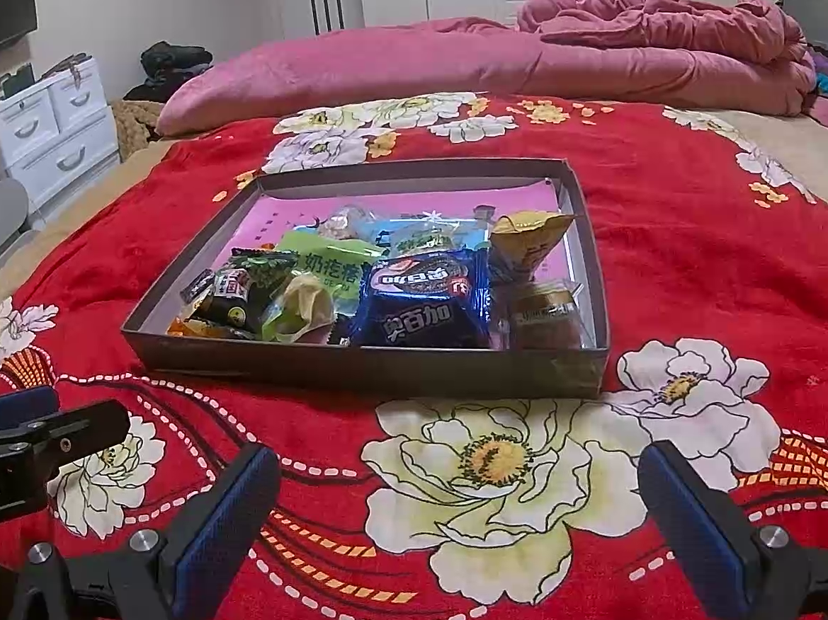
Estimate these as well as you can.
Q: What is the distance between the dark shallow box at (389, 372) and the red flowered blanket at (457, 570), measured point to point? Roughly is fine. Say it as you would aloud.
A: Ten centimetres
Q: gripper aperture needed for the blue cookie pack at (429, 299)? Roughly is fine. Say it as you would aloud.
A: Six centimetres
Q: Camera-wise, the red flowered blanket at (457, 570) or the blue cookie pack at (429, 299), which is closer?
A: The red flowered blanket
